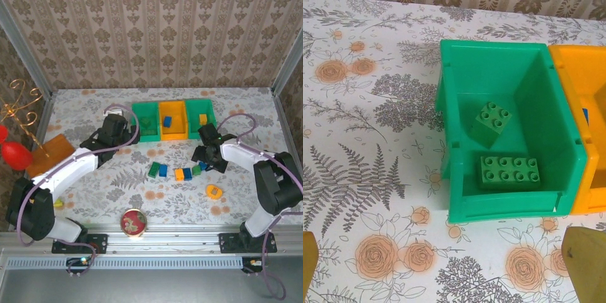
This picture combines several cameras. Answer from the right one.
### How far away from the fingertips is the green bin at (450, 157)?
4.5 inches

